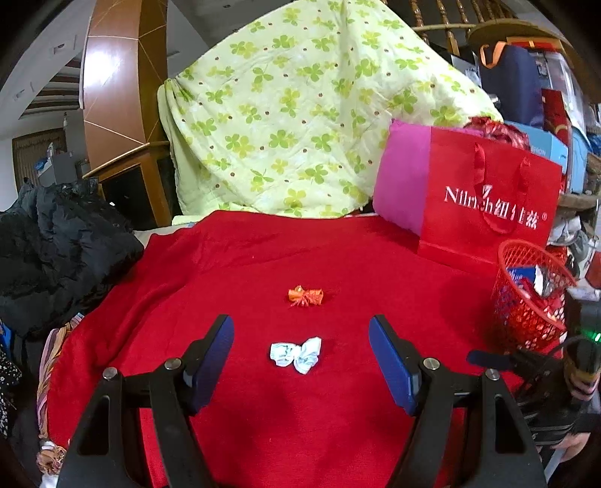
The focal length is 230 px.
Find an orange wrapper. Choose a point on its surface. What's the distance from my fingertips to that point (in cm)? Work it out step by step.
Where the fingertips would meet: pixel (299, 317), depth ≈ 13.1 cm
Orange wrapper: pixel (306, 295), depth ≈ 45.1 cm
Ahead = object depth - fingertip depth = 45.1 - 13.1 = 32.0 cm
Right of the fingertips ≈ 1.3 cm
Down from the fingertips ≈ 4.1 cm
Total distance = √(ahead² + right² + down²) = √(32.0² + 1.3² + 4.1²) = 32.3 cm
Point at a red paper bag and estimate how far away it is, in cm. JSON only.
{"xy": [488, 195], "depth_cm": 37.1}
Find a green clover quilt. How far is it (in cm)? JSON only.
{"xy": [301, 113], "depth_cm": 91.8}
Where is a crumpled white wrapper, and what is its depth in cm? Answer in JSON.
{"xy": [297, 355], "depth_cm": 33.6}
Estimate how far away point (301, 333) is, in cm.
39.5
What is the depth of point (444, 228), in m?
0.474
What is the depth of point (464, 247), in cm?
45.5
